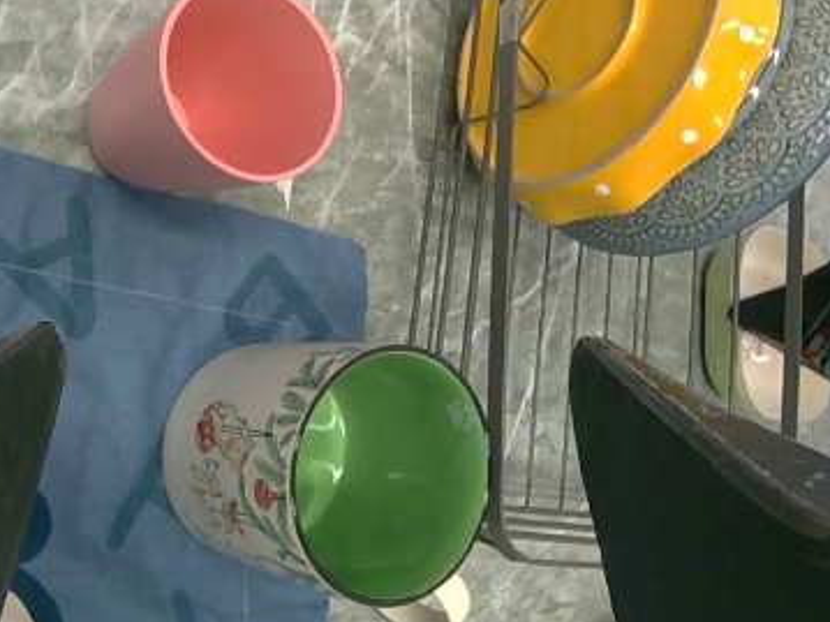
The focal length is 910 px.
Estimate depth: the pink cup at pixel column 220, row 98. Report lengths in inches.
Around 15.9 in
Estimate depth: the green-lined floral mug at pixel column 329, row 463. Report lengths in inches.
Around 17.5 in
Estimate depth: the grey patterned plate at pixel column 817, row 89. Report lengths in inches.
Around 16.0 in
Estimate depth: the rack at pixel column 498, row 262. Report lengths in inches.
Around 16.7 in
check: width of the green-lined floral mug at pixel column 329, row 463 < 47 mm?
No
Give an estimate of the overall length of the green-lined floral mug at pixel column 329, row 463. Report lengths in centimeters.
Around 14.1 cm
